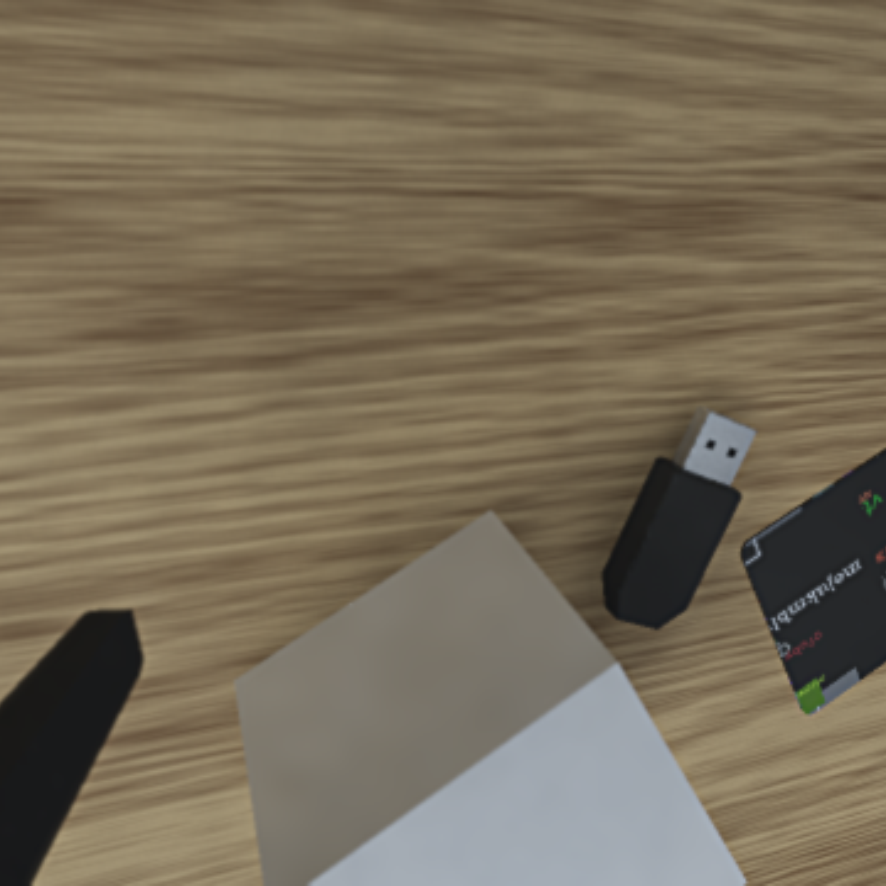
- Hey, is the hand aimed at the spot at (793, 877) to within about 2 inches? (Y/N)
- N.
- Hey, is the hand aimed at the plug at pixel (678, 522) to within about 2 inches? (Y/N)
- Y.
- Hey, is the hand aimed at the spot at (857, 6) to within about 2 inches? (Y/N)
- N.
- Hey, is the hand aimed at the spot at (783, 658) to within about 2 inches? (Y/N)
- N.
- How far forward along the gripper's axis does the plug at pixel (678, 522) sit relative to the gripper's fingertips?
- 5.4 centimeters.
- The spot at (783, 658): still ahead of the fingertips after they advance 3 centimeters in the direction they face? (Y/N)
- Y.
